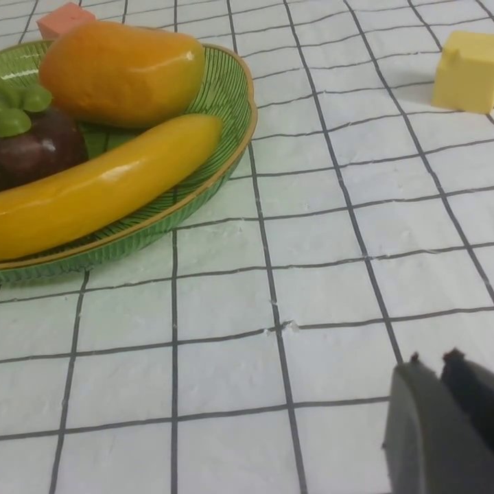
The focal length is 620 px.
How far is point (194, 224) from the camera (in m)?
0.34
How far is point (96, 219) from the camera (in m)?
0.33
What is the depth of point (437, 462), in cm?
8.3
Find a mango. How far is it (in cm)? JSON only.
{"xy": [119, 71], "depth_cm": 37.5}
